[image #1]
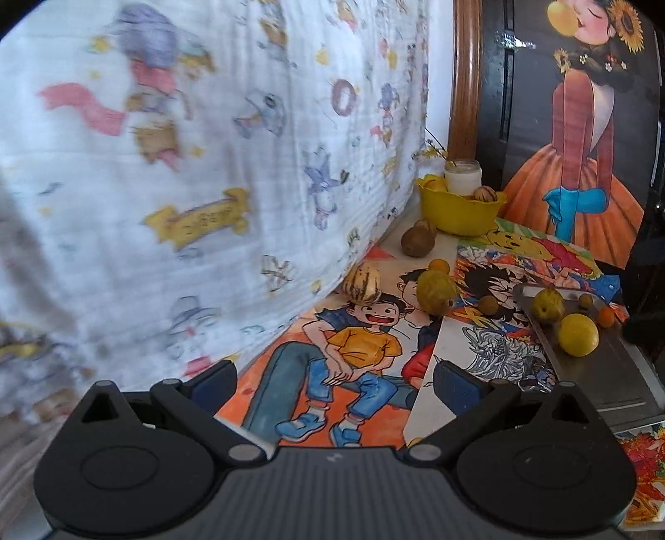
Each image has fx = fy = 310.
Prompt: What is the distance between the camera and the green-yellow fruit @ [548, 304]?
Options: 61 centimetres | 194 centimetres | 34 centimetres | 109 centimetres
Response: 34 centimetres

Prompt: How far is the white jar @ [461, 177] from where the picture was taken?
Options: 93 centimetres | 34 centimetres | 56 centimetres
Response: 56 centimetres

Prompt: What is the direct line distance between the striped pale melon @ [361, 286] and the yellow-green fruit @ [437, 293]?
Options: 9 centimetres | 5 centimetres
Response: 9 centimetres

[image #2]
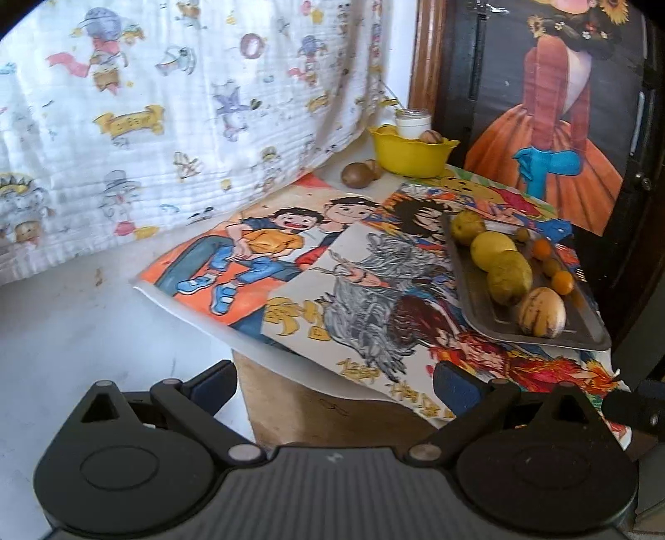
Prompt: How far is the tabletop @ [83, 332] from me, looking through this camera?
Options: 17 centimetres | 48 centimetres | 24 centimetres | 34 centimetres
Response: 24 centimetres

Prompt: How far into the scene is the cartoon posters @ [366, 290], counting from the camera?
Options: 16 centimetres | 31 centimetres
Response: 31 centimetres

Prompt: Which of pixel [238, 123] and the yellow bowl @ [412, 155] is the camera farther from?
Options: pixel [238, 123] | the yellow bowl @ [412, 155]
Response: the yellow bowl @ [412, 155]

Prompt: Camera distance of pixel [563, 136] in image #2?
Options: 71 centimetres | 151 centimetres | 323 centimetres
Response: 71 centimetres

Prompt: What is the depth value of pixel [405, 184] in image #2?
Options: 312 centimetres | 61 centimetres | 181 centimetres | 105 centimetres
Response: 61 centimetres

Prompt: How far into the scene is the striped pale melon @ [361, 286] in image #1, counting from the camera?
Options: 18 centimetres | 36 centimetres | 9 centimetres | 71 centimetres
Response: 36 centimetres

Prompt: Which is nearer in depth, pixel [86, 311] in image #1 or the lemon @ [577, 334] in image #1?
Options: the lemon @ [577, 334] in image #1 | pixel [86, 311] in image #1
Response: pixel [86, 311] in image #1

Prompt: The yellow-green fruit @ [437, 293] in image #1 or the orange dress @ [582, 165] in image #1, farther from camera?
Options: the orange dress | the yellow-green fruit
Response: the orange dress

